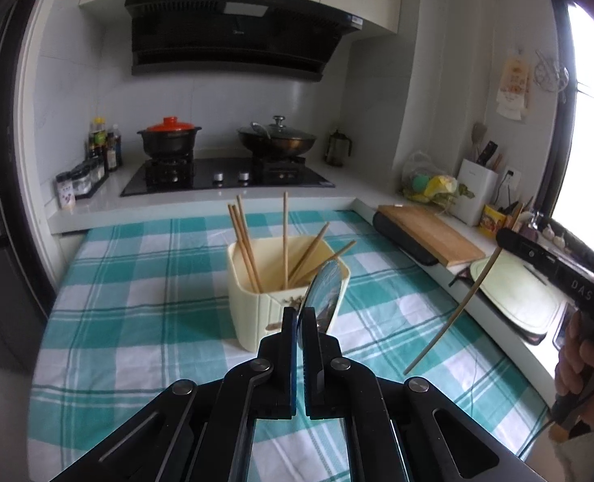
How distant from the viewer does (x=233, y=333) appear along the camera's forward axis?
1.245 feet

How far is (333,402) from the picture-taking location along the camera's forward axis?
0.067m

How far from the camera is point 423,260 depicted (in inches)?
23.11

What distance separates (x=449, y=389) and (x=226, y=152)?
4.091ft

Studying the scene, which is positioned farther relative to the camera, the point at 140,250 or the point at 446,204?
the point at 446,204

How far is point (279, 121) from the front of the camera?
92.8cm

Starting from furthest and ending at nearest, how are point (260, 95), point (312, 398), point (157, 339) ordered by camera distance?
point (260, 95)
point (157, 339)
point (312, 398)

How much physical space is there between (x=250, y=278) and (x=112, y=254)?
390 millimetres

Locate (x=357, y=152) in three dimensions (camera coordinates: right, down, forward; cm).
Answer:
(29.7, -43.9, 116.9)

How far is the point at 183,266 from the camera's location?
1.644 ft

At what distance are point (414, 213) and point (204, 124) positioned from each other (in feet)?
3.250

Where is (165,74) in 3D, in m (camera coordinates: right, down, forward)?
(-0.595, -0.768, 0.843)

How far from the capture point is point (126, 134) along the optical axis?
35.54 inches

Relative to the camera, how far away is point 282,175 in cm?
94.7

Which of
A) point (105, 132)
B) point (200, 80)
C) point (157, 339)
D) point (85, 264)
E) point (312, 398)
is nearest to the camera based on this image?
point (312, 398)

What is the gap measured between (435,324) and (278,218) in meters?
0.512

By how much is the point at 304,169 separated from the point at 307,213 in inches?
14.38

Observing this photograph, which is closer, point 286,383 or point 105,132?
point 286,383

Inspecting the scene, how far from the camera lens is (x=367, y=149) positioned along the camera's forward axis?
109.8 centimetres

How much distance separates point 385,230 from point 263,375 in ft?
2.310

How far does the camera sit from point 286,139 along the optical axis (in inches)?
33.13

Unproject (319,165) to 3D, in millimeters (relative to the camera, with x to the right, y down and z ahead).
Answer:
(113, -387, 1235)
